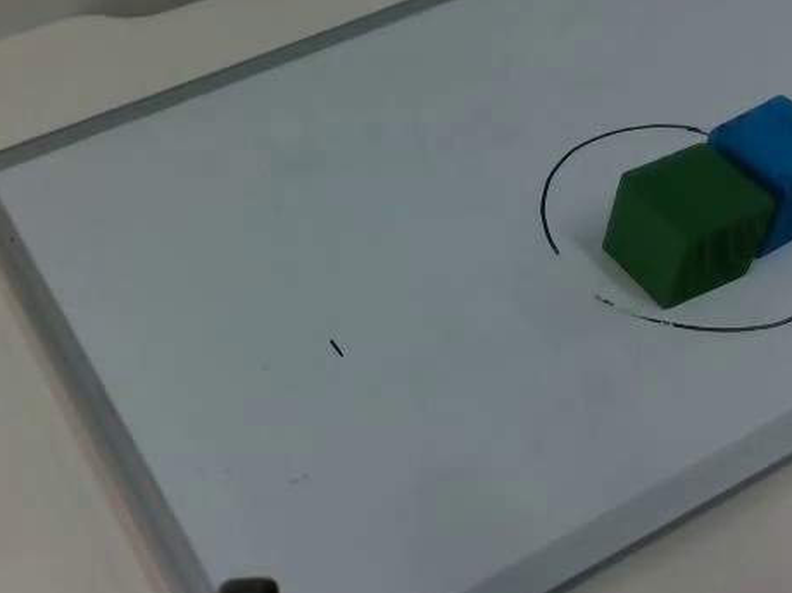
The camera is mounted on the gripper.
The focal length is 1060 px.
Does the green cube measure less than 140 mm from side to side? Yes or no? Answer: Yes.
